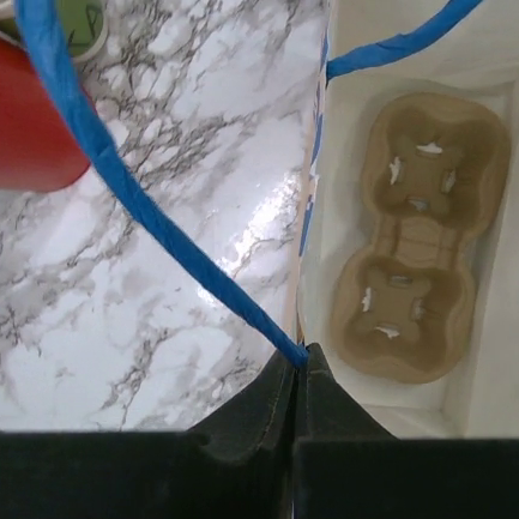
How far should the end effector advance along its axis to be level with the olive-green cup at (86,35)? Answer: 28.8 cm.
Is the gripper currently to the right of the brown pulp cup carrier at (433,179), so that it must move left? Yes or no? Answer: No.
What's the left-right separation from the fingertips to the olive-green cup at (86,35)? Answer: Left: 16.8 cm.
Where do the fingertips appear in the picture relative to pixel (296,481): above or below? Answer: Above.
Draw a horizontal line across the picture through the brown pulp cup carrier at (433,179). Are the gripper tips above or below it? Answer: Below.
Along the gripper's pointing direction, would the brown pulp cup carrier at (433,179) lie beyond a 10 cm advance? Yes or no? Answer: Yes.
